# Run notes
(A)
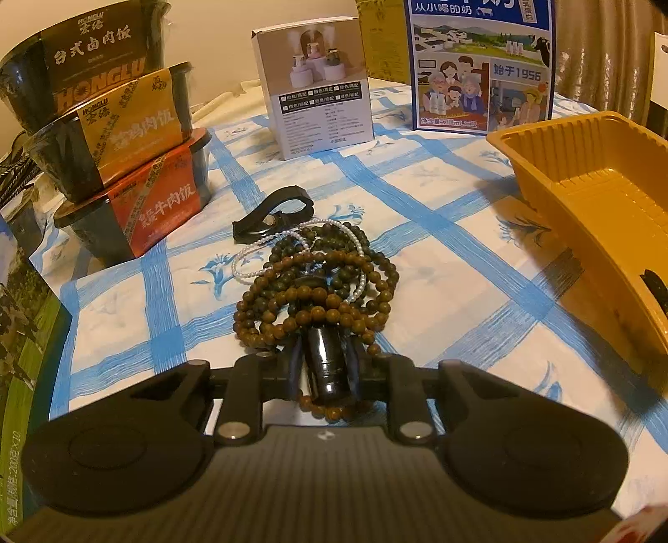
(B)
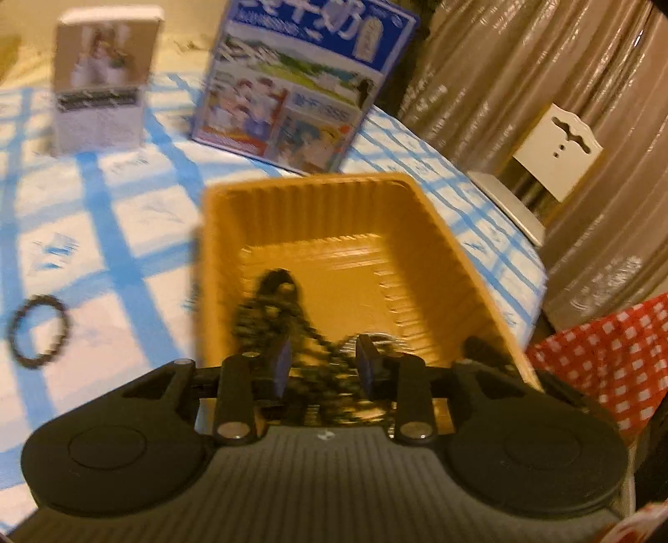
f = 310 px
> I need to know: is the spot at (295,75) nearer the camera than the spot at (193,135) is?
Yep
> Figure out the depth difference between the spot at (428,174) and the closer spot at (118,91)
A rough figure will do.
0.40 metres
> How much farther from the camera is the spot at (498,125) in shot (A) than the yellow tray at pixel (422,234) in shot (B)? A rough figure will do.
0.08 metres
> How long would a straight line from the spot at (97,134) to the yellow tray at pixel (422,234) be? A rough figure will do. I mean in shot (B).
0.40 metres
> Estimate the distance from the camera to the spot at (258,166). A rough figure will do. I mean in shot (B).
0.41 metres
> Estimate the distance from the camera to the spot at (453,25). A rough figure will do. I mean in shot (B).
1.24 metres
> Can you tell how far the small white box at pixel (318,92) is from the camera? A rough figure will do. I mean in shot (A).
0.35 metres
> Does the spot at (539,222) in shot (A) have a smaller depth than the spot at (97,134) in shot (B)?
Yep
